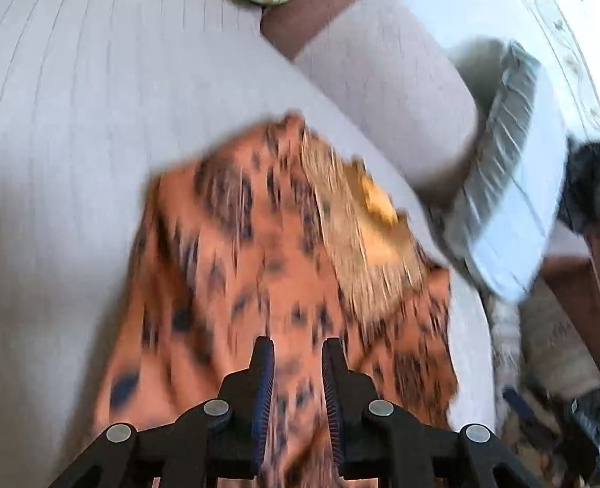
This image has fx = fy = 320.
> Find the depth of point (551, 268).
774 millimetres
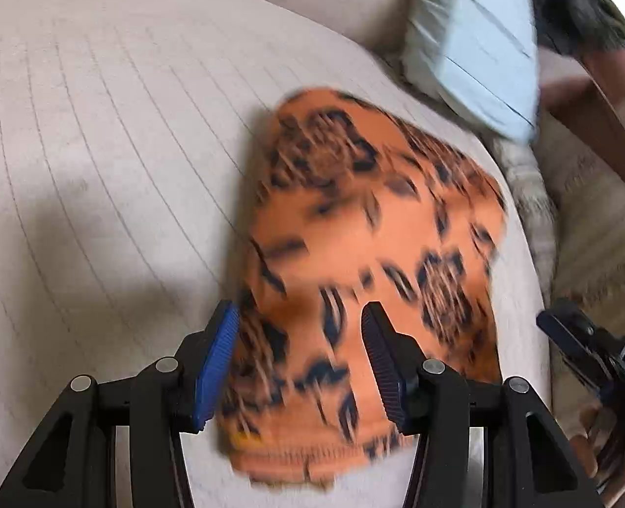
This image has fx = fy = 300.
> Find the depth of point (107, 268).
161 millimetres
